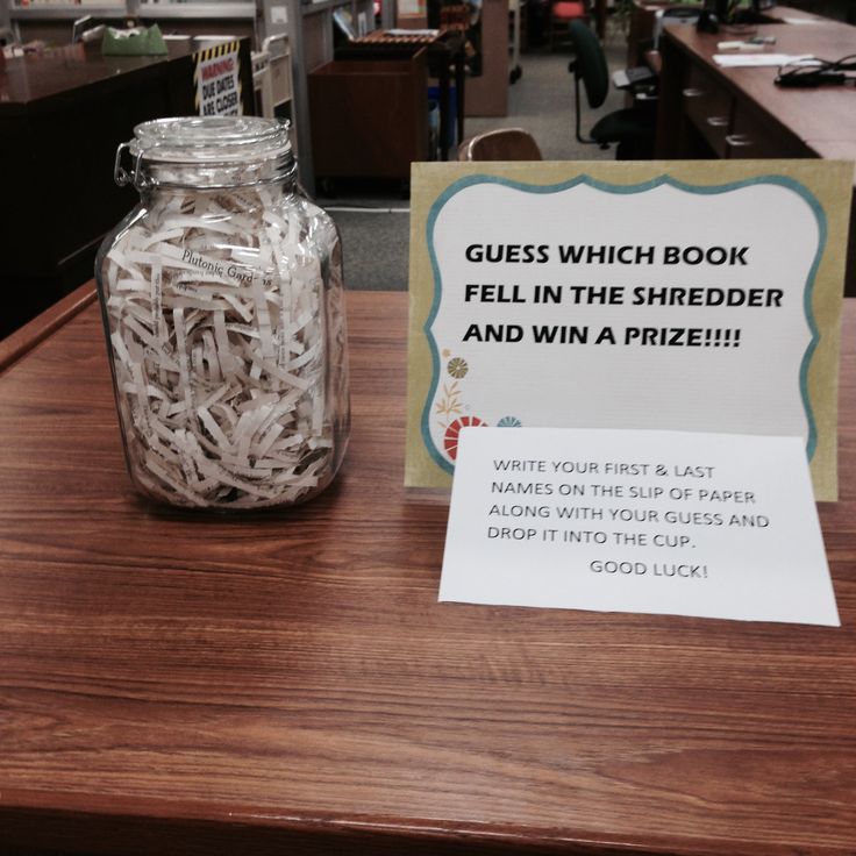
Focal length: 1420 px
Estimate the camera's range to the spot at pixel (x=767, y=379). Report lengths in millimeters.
944 millimeters
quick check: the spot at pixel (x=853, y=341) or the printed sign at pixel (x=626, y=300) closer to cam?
the printed sign at pixel (x=626, y=300)
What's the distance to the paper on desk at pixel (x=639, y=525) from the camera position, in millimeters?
902 millimeters
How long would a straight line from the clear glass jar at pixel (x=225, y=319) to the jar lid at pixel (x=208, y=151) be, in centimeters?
10.1 centimeters
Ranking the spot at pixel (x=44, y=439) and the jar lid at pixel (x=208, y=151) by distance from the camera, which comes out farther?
the spot at pixel (x=44, y=439)
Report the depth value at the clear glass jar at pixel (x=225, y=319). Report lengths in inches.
34.2 inches
